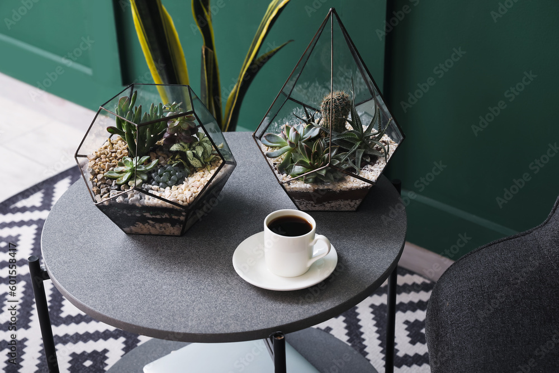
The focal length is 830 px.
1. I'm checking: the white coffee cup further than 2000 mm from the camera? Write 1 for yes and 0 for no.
0
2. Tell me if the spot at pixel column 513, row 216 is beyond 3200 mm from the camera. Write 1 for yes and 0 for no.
0
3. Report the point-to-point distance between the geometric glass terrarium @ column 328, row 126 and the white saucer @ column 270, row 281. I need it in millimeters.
232 mm
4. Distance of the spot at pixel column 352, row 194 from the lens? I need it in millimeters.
1035 mm
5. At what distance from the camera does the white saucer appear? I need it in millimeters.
942 mm
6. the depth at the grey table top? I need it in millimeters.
976 mm
